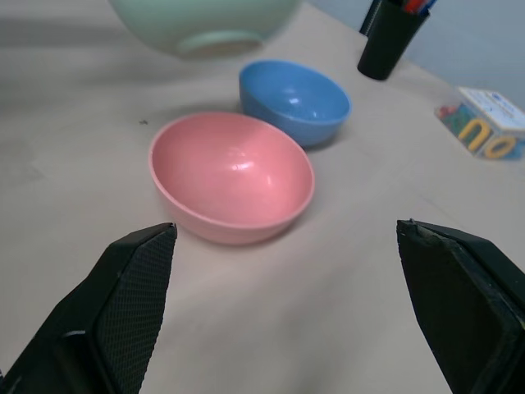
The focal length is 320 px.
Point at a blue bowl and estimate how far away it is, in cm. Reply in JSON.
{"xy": [294, 101], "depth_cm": 42.2}
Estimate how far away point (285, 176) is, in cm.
31.3
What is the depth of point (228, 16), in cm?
20.7
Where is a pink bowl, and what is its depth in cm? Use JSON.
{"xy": [232, 177], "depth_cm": 31.7}
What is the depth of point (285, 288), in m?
0.256
